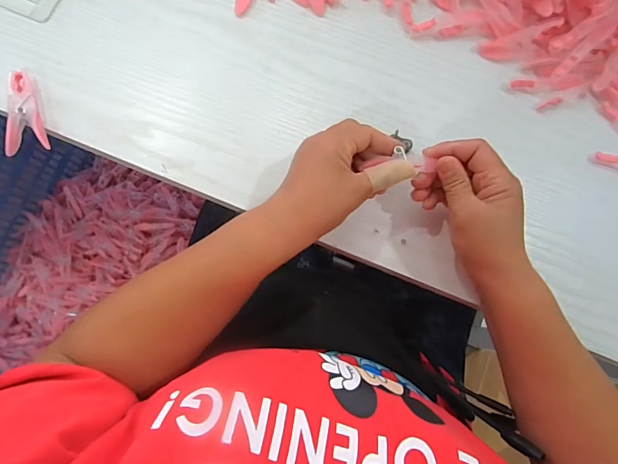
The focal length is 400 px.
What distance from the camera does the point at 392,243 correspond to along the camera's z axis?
1.198 feet

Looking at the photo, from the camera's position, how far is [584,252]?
0.362m

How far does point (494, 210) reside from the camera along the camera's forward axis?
300mm

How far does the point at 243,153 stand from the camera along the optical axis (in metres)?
0.374

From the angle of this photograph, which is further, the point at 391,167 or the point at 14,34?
the point at 14,34

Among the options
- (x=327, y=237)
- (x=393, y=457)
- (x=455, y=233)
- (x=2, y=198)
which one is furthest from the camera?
(x=2, y=198)

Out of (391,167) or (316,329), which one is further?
(316,329)

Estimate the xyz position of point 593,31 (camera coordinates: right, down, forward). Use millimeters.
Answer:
(273, -192, 373)

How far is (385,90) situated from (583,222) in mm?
227

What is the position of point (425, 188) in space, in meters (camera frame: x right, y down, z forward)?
(0.099, -0.037, 0.334)

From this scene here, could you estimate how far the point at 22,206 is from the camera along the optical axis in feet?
2.875

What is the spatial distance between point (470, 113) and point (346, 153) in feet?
0.565

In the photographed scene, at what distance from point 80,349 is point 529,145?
43.5 centimetres

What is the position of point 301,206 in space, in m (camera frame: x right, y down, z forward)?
(-0.005, -0.019, 0.295)

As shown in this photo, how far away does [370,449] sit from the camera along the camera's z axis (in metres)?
0.248

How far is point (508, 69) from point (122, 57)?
38.4 centimetres

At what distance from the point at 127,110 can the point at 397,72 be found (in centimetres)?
26.5

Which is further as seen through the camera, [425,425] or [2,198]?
[2,198]

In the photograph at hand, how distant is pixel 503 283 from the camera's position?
0.307 meters

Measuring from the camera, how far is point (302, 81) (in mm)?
387

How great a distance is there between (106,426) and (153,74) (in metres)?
0.308

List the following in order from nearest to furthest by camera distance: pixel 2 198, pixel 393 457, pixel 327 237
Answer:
pixel 393 457 < pixel 327 237 < pixel 2 198

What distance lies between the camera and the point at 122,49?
38.8cm
